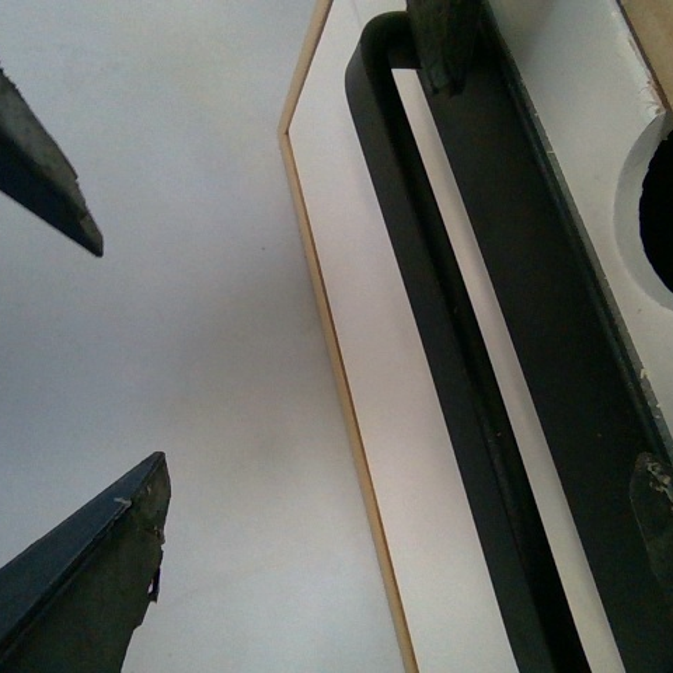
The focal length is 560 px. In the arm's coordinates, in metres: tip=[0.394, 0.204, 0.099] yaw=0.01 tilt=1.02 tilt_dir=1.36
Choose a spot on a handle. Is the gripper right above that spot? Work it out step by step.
Handle: at (443, 337)
Going straight down, the gripper lands at: (227, 551)
Gap right in the image ≈ 0.011 m
Gap up in the image ≈ 0.027 m
Image right, in the arm's axes = (cos(yaw), sin(yaw)) = (cos(0.01), sin(0.01)) = (1.000, 0.010)
Image up, in the arm's axes = (-sin(yaw), cos(yaw)) = (-0.010, 1.000)
Move = gap right · image right + gap up · image up = 0.011 · (1.000, 0.010) + 0.027 · (-0.010, 1.000) = (0.011, 0.027) m
Goal = tip + move = (0.394, 0.204) + (0.011, 0.027) = (0.405, 0.231) m
Distance to move = √(0.011² + 0.027²) = 0.029 m
Lined up (within 0.02 m)? 0.029 ≥ 0.02, so no
